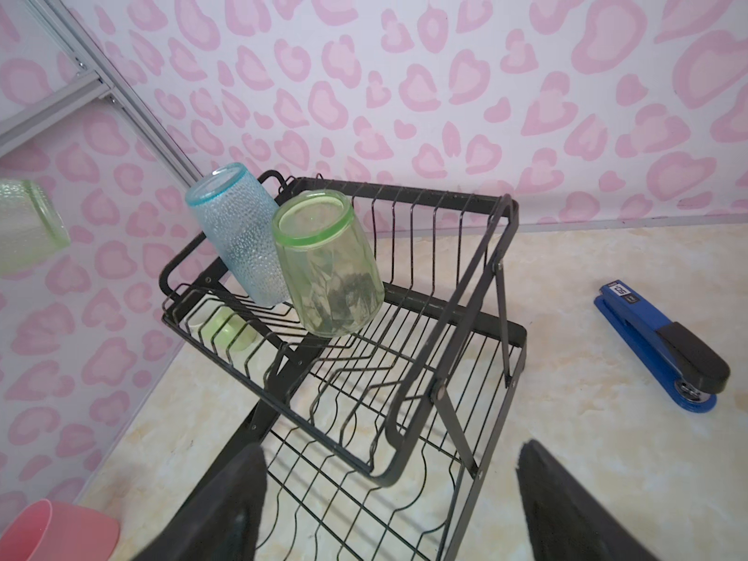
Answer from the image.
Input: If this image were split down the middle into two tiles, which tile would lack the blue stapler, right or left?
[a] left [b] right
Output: [a]
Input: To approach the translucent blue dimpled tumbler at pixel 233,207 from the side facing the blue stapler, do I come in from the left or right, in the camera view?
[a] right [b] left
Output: [a]
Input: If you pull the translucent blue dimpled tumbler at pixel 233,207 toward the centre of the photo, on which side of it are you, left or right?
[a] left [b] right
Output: [b]
